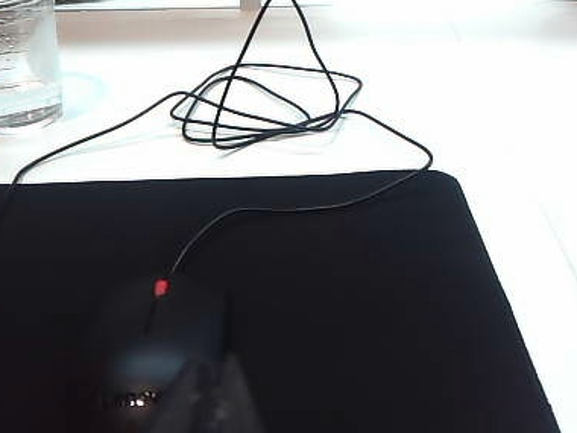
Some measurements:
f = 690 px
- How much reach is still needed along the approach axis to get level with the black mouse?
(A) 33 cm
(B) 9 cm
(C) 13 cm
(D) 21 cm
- C
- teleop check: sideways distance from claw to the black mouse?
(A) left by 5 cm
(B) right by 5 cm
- A
